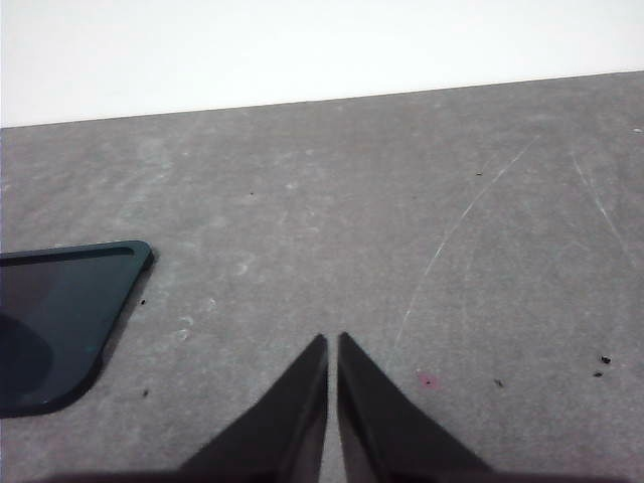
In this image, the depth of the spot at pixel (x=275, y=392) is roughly 90 millimetres.
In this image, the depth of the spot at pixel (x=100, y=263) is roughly 366 millimetres.
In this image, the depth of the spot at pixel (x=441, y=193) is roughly 418 millimetres.
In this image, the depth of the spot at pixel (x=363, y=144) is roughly 528 millimetres.
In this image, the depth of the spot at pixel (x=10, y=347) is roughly 293 millimetres.
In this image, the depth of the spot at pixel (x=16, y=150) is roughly 611 millimetres.
